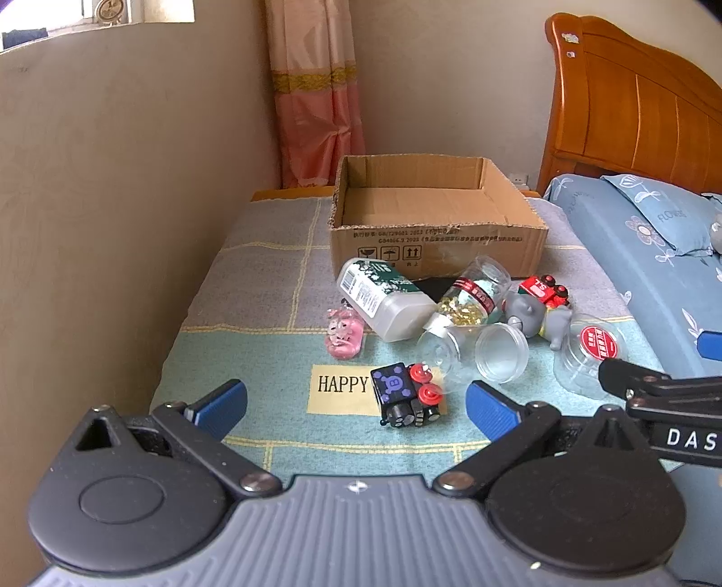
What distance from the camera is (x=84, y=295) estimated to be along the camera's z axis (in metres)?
0.264

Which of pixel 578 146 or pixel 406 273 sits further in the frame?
pixel 578 146

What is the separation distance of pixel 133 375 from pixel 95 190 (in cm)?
22.4

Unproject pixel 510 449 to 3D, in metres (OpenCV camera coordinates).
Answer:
(0.037, 0.035, 0.070)

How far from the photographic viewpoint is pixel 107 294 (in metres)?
0.302

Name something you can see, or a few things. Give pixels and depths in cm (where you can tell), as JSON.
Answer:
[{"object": "empty cardboard box", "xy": [433, 253], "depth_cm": 36.1}, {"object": "red toy car", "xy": [543, 289], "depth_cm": 33.6}, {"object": "clear jar", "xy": [492, 355]}, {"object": "pink curtain", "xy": [316, 113], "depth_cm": 78.1}, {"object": "black toy train", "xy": [409, 400], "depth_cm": 25.5}, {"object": "clear red-labelled container", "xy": [591, 352]}]

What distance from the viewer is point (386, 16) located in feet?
2.673

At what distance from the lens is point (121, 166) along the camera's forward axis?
30.1 cm

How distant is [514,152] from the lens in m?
1.114

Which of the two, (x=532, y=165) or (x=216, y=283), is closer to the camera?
(x=216, y=283)

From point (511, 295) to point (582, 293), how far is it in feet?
0.522

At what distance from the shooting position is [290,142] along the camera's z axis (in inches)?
34.05

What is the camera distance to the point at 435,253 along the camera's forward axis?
36.1cm

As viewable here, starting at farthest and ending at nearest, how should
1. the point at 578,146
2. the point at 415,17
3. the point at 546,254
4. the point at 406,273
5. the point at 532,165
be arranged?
the point at 532,165 > the point at 578,146 > the point at 415,17 > the point at 546,254 > the point at 406,273

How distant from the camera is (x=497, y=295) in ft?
0.968

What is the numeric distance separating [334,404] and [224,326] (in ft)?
0.507

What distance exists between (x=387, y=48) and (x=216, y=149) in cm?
77.2

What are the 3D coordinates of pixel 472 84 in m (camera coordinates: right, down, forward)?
(0.405, -0.774, 0.955)
